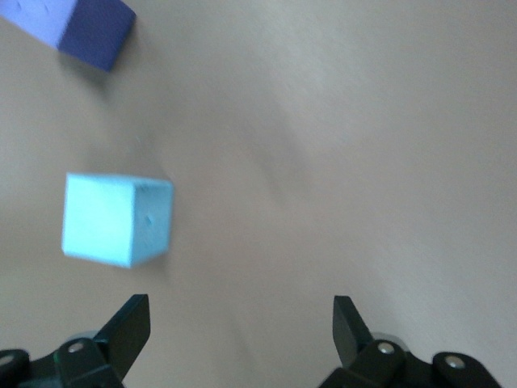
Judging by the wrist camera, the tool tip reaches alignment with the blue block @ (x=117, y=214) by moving up.
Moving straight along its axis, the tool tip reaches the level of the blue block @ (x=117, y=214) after 0.071 m.
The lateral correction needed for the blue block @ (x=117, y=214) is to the left.
